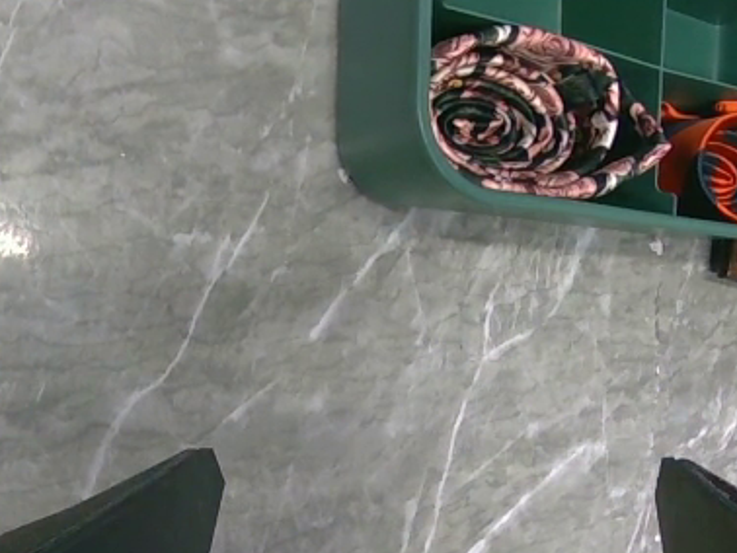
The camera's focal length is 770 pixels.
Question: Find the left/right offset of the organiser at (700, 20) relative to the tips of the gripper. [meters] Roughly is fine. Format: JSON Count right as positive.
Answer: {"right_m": 0.12}

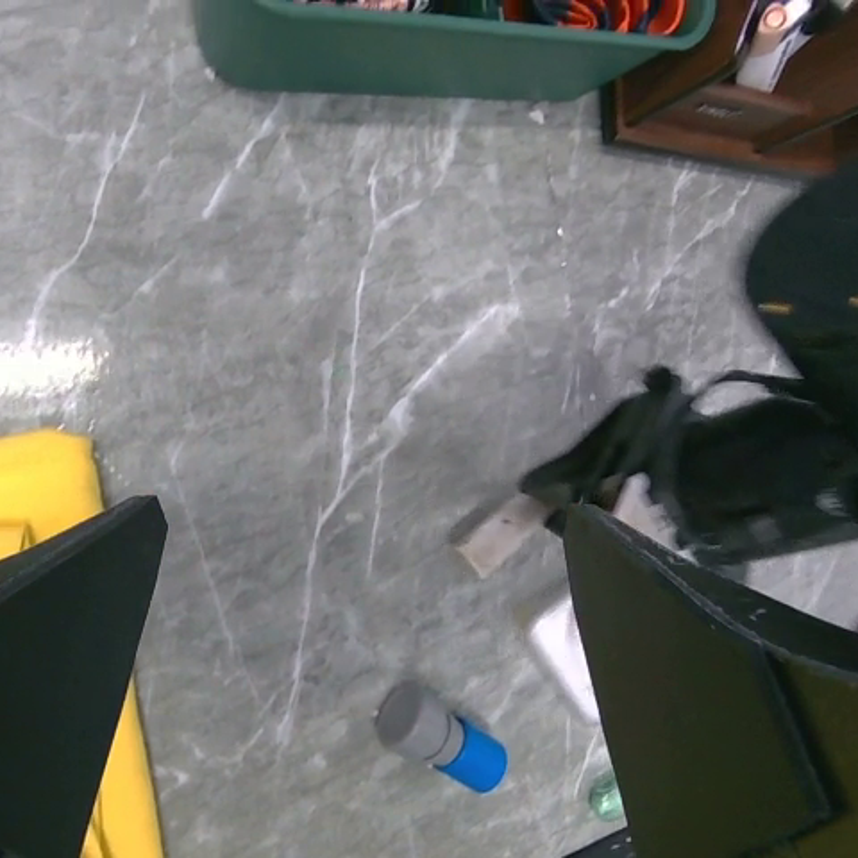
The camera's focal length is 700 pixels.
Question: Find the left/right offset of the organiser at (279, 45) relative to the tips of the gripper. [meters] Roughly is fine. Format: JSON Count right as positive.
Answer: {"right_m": -0.04}

